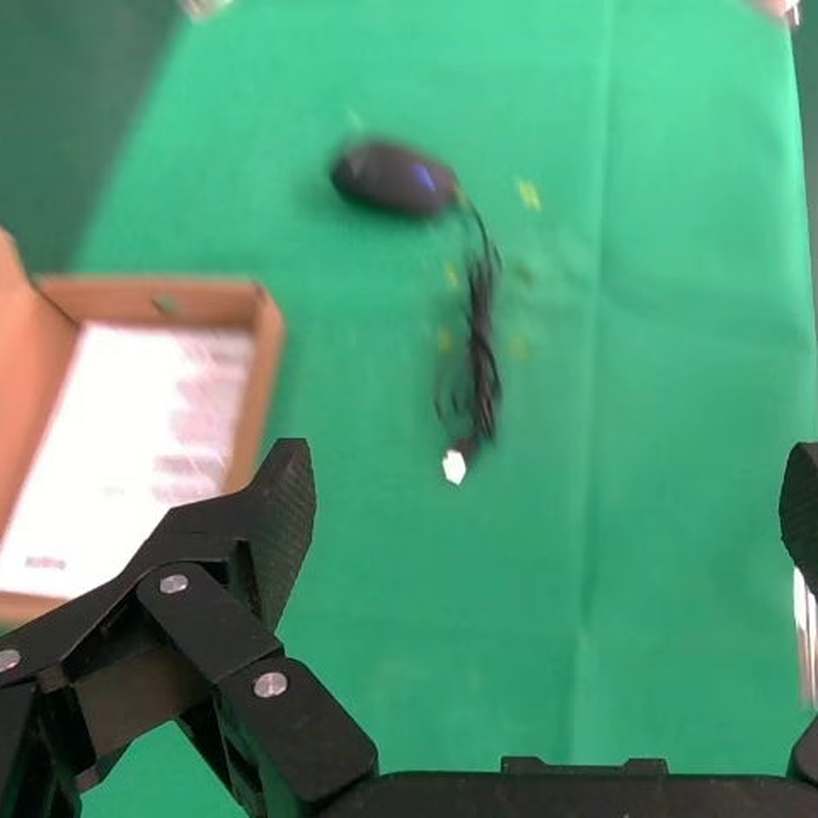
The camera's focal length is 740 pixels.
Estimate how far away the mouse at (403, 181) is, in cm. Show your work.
Real size: about 9.8 cm
Opposite edges: (336, 159), (456, 199)
Size in the image = sqrt((456 - 336)^2 + (199 - 159)^2) = 126 px
Distance from the camera = focal length * real size / size in the image = 740 * 9.8 / 126 = 57.6 cm
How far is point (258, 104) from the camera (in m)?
0.645
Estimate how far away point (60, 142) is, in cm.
63.8
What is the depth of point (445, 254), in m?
0.569
